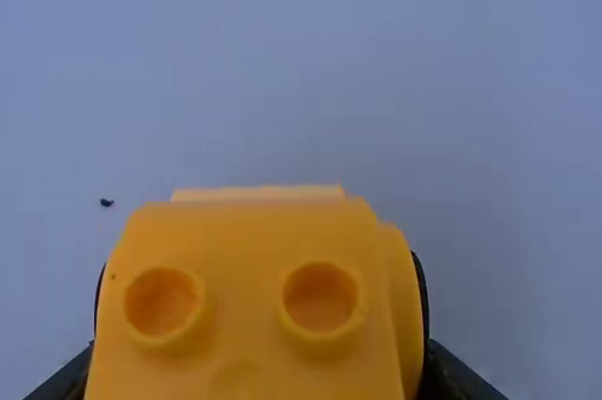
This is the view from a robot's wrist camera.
1. Can you tell me the distance from the gripper's fingers to the yellow studded brick @ (243, 384) (mm)?
34
